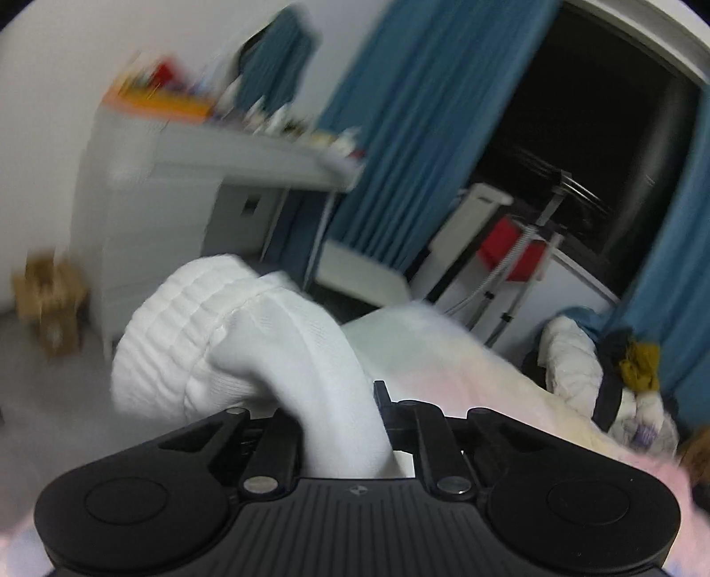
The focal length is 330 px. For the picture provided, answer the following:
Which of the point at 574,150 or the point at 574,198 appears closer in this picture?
the point at 574,198

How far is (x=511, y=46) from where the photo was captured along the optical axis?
1.16 meters

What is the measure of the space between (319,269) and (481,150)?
3.341 feet

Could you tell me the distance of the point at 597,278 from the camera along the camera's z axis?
1359 millimetres

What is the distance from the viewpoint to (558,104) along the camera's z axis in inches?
51.43

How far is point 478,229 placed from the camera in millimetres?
1110

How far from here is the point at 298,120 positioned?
1456 mm

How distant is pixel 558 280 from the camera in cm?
143.7

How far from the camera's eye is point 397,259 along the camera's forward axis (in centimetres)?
174.1

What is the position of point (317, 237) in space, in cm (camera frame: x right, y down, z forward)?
(-23.3, -39.2, 180.0)

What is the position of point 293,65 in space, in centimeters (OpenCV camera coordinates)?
(-31.3, -114.2, 123.5)

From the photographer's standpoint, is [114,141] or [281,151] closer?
[114,141]

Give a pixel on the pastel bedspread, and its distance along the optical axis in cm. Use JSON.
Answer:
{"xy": [466, 368], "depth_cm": 49.2}

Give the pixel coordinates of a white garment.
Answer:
(249,337)

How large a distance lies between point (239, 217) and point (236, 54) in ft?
2.97

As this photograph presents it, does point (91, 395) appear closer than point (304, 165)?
Yes

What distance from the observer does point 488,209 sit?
111.6 centimetres

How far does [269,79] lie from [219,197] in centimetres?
63.1

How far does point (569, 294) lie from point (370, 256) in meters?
1.08
